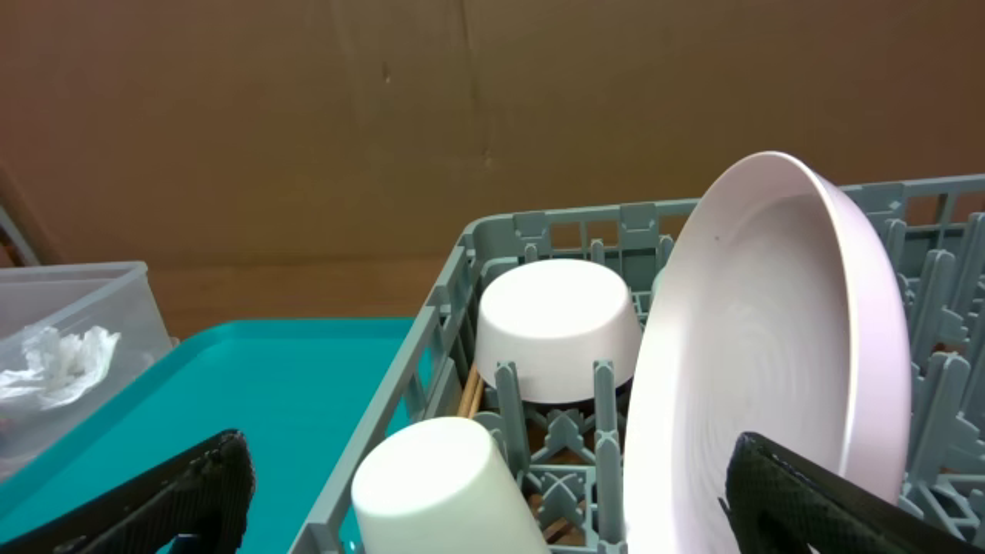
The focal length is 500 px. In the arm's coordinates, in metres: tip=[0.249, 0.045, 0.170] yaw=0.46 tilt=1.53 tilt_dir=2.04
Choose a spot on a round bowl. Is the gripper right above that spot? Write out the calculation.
Round bowl: pixel (559, 322)
Spot straight below the gripper: below the picture
Offset right in the picture ≈ 0.029 m
Offset up in the picture ≈ 0.189 m
Picture right, in the arm's axes = (cos(yaw), sin(yaw)) = (cos(0.46), sin(0.46)) = (0.896, 0.444)
Picture up, in the arm's axes = (-sin(yaw), cos(yaw)) = (-0.444, 0.896)
Move = offset right × picture right + offset up × picture up = 0.029 × (0.896, 0.444) + 0.189 × (-0.444, 0.896) = (-0.058, 0.182) m
Target = tip + move = (0.249, 0.045) + (-0.058, 0.182) = (0.191, 0.227) m
Length of the move = √((-0.058)² + 0.182²) = 0.191 m
Lined up (within 0.02 m)? 0.191 ≥ 0.02, so no
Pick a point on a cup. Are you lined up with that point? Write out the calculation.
Cup: pixel (439, 502)
Spot straight below the gripper: below the picture
Offset right in the picture ≈ -0.026 m
Offset up in the picture ≈ 0.043 m
Picture right, in the arm's axes = (cos(yaw), sin(yaw)) = (cos(0.46), sin(0.46)) = (0.896, 0.444)
Picture up, in the arm's axes = (-sin(yaw), cos(yaw)) = (-0.444, 0.896)
Move = offset right × picture right + offset up × picture up = -0.026 × (0.896, 0.444) + 0.043 × (-0.444, 0.896) = (-0.042, 0.027) m
Target = tip + move = (0.249, 0.045) + (-0.042, 0.027) = (0.207, 0.072) m
Length of the move = √((-0.042)² + 0.027²) = 0.050 m
Lined up (within 0.02 m)? 0.050 ≥ 0.02, so no
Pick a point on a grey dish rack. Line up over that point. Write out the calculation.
Grey dish rack: pixel (928, 279)
Spot straight below the gripper: below the picture
Offset right in the picture ≈ 0.262 m
Offset up in the picture ≈ 0.209 m
Picture right, in the arm's axes = (cos(yaw), sin(yaw)) = (cos(0.46), sin(0.46)) = (0.896, 0.444)
Picture up, in the arm's axes = (-sin(yaw), cos(yaw)) = (-0.444, 0.896)
Move = offset right × picture right + offset up × picture up = 0.262 × (0.896, 0.444) + 0.209 × (-0.444, 0.896) = (0.142, 0.304) m
Target = tip + move = (0.249, 0.045) + (0.142, 0.304) = (0.391, 0.349) m
Length of the move = √(0.142² + 0.304²) = 0.336 m
Lined up before the move (within 0.02 m)? 0.336 ≥ 0.02, so no
